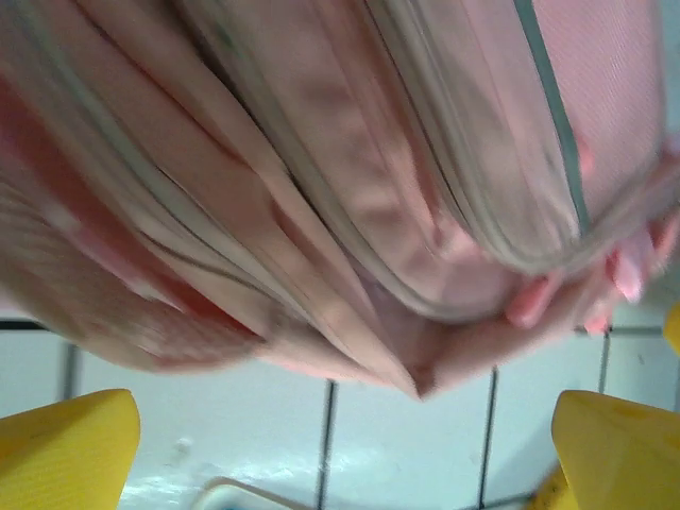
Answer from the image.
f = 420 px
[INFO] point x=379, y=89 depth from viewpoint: 11.9 cm
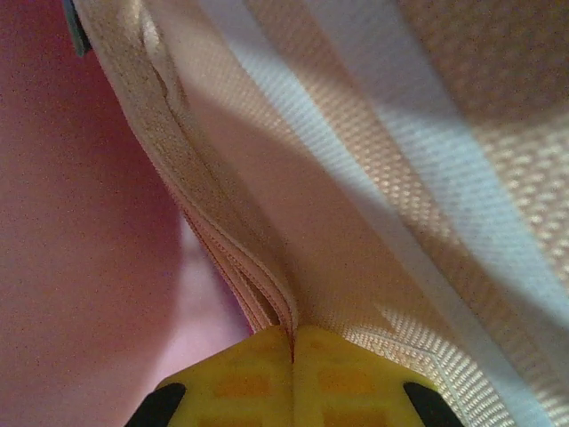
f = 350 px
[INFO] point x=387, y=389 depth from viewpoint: 6.1 cm
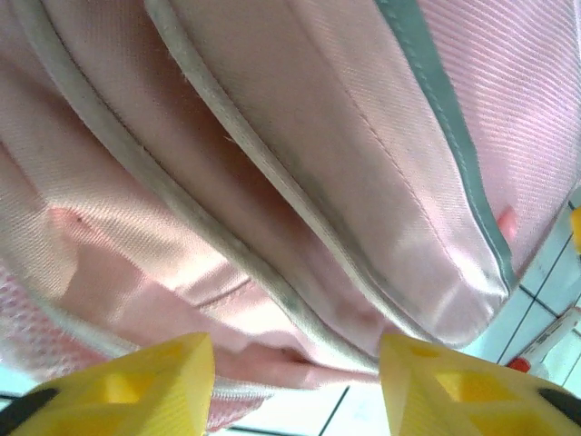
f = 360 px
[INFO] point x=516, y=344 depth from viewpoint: 40.1 cm
